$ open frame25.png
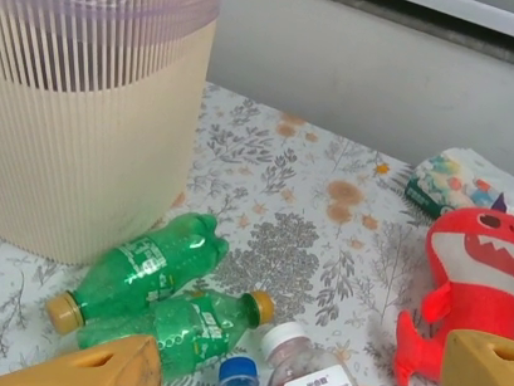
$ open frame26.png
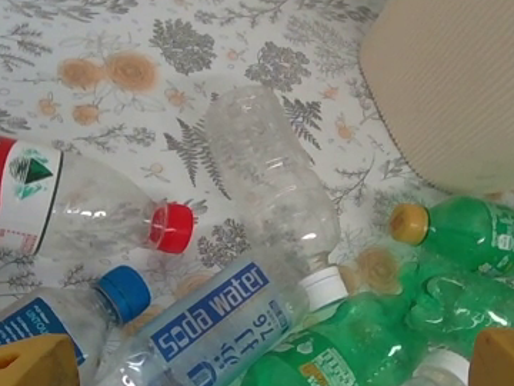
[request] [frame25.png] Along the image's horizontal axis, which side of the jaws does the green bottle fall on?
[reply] left
